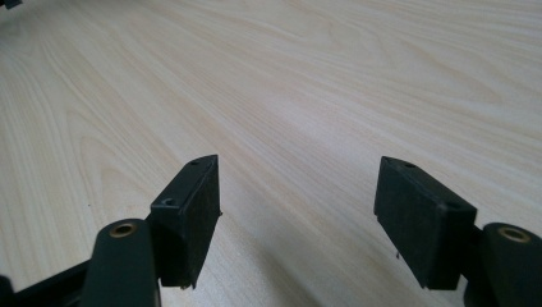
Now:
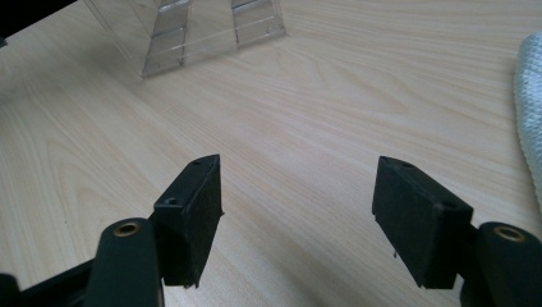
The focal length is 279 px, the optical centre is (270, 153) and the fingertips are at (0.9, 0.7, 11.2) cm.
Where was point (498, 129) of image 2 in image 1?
out of view
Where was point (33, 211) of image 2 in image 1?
[53, 189]
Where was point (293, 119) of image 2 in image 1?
[353, 102]
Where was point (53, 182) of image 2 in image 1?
[74, 158]
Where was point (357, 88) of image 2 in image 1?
[431, 69]
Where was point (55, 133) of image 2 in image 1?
[75, 103]
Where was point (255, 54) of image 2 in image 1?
[300, 23]
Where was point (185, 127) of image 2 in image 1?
[223, 104]
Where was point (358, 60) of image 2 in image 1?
[430, 36]
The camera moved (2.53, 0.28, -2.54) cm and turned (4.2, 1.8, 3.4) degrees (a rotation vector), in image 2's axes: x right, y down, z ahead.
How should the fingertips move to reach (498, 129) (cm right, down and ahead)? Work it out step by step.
In image 1: out of view, so can't triangulate
Depth ≈ 14.6 cm
Right of the camera ≈ 12.1 cm
Down from the camera ≈ -1.3 cm
From the fingertips = (right, down, depth) − fingertips = (12.1, -1.3, 14.6) − (0.9, 0.7, 11.2) = (11.2, -2.0, 3.4) cm
Between the fingers? no
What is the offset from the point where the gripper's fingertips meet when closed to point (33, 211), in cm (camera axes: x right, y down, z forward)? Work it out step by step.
In image 1: (53, 189)
Lens distortion: small
With the camera's turn undone = (53, 189) rotated by (-4.2, -1.8, -3.4) degrees = (39, 225)
Disparity in y = 225 − 211 = 14 px
Pixels from centre = 225 − 153 = 72 px
Depth = (focal length × move down − pixels from centre × move ahead) ÷ disparity = (279 × 0.28 − 72 × (-2.54)) ÷ 14 = (78.12 − (-182.88)) ÷ 14 = 261 ÷ 14 = 18.6 cm
Right of the camera ≈ -16.0 cm
Down from the camera ≈ 3.9 cm
From the fingertips = (right, down, depth) − fingertips = (-16.0, 3.9, 18.6) − (0.9, 0.7, 11.2) = (-16.9, 3.2, 7.4) cm
Between the fingers? no
